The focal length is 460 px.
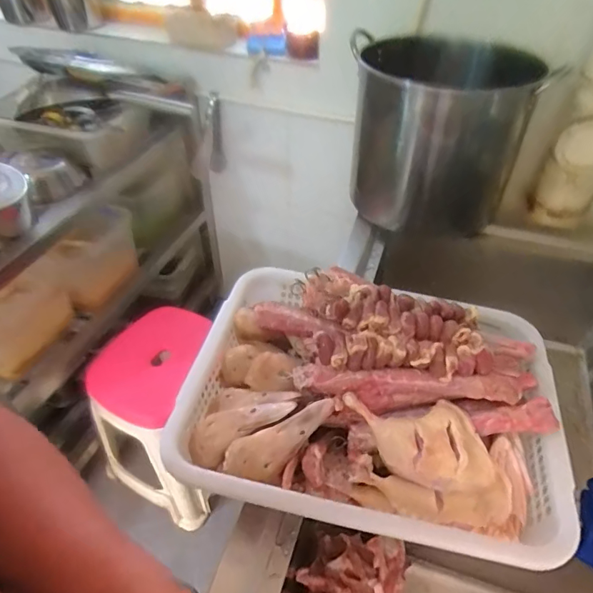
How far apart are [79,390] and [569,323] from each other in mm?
1290

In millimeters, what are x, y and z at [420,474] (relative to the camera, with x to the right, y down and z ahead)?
(127, 182, 468)

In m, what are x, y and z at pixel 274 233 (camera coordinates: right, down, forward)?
(-0.076, -0.220, 1.590)

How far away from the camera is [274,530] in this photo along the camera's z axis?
22.23 inches

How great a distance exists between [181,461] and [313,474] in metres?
0.142

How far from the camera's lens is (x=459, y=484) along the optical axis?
18.93 inches

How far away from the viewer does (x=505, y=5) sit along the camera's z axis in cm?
99.8

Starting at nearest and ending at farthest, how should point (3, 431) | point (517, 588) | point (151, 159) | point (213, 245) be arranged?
point (3, 431), point (517, 588), point (151, 159), point (213, 245)

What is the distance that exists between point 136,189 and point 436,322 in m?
1.019

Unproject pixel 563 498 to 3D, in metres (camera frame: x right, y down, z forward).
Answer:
(0.275, 0.208, 0.471)

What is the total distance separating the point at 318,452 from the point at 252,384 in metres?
0.112

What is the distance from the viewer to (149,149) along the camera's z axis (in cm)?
118.2

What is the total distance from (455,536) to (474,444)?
95 mm

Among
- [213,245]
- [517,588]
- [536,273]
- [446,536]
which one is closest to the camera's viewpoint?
[446,536]

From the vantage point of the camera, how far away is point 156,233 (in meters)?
1.406

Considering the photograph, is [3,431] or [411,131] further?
[411,131]

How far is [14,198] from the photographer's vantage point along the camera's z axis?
0.905 m

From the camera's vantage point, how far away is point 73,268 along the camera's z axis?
1.186m

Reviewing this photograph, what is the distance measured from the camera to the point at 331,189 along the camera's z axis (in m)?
1.437

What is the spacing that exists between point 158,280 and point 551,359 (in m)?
1.129

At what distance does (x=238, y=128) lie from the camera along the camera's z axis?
4.004ft

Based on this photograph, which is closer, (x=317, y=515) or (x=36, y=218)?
(x=317, y=515)

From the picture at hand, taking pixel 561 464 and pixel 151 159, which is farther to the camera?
pixel 151 159
